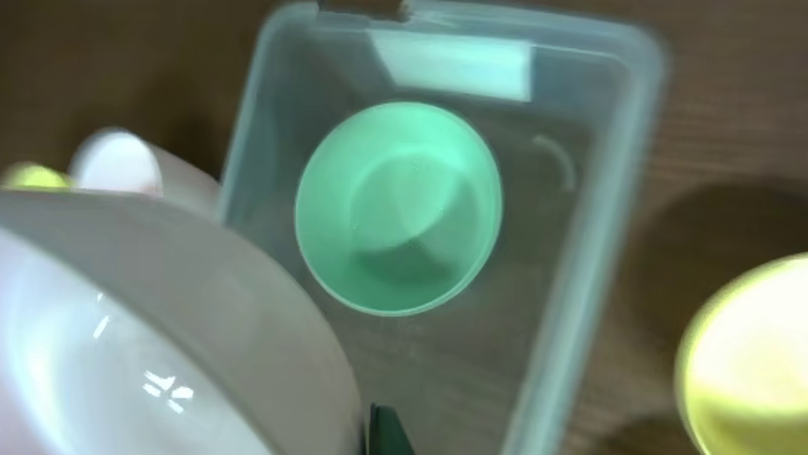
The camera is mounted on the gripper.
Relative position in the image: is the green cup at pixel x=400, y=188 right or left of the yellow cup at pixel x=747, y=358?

left

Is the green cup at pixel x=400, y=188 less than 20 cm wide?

yes

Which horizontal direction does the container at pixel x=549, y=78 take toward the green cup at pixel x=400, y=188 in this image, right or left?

left

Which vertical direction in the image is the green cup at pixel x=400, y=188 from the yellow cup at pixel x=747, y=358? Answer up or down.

up

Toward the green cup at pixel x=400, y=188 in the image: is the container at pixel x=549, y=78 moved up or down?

down

